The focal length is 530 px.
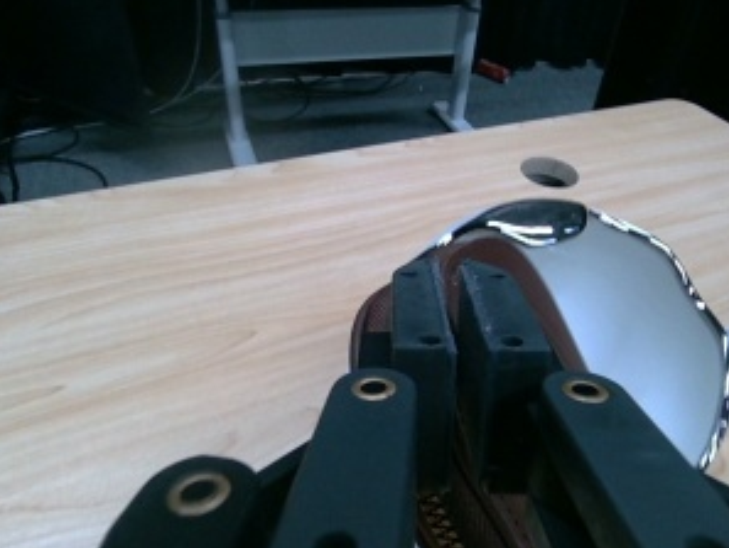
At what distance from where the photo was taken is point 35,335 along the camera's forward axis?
301 millimetres

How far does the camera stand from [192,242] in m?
0.36

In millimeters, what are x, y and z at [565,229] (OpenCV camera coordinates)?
(76, -17, 195)

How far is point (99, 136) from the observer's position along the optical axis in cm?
170.6

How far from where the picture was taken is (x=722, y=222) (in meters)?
0.40

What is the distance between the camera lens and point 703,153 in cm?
48.4

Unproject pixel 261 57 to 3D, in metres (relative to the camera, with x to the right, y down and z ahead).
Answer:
(-0.298, -0.629, 1.570)

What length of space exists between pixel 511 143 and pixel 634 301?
29.0 cm

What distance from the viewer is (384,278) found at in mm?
344

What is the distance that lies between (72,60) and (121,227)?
1356 mm

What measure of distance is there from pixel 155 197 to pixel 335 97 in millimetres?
1660

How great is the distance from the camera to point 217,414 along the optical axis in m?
0.27

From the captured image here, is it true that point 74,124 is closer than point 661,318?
No

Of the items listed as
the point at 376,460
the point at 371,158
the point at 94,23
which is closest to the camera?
the point at 376,460

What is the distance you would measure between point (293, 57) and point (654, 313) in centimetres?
156.4

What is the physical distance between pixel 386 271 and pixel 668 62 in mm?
1251

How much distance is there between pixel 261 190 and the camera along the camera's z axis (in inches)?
16.21

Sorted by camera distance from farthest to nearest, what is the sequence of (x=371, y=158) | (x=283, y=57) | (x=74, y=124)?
1. (x=74, y=124)
2. (x=283, y=57)
3. (x=371, y=158)

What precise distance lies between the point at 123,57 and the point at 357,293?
129.7 cm

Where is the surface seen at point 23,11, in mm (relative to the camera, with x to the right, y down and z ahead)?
(-896, -692, 1451)

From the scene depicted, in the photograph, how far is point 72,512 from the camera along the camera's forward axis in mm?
231

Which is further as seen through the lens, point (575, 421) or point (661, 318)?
point (661, 318)

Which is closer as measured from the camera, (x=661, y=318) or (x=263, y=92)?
(x=661, y=318)
